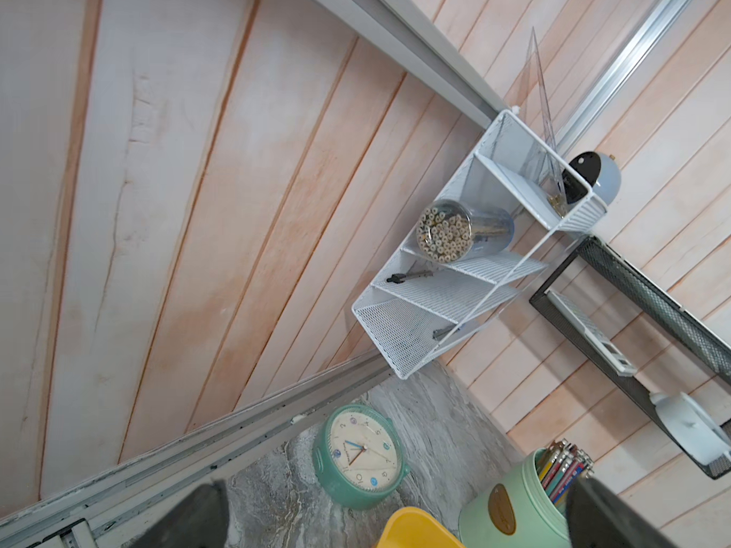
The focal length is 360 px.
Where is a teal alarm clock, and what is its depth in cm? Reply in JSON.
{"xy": [361, 467], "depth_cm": 45.7}
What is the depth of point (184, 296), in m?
0.30
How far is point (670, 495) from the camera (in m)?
0.61
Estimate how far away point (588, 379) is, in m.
0.66
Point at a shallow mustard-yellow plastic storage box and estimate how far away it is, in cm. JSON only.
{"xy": [418, 547], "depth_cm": 43.4}
